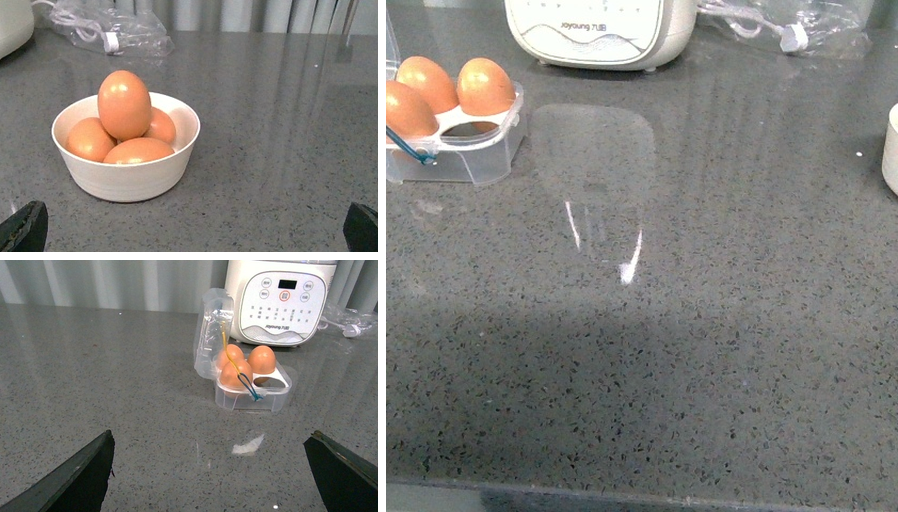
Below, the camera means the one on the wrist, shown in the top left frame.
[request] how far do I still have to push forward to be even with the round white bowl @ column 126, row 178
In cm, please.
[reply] Roughly 13.2 cm
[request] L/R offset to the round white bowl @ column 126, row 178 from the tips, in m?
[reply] Left: 0.032 m
